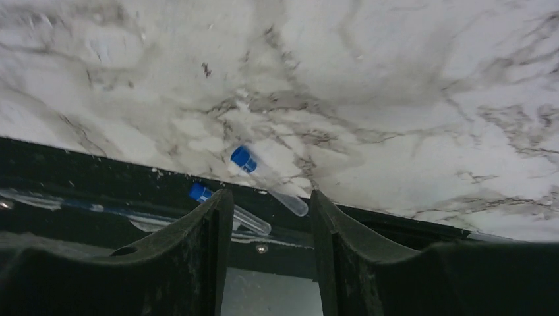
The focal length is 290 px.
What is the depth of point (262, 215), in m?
0.27
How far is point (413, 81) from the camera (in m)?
0.18
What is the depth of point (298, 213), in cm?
26.3
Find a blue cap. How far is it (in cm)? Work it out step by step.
Position in the image: (241, 158)
Endpoints: (234, 150), (256, 168)
Apparent size = √((256 - 234)² + (168 - 150)²) = 28 px
True size ≈ 2.1 cm
Distance = focal length × true size / apparent size = 290 × 2.1 / 28 = 21.8 cm
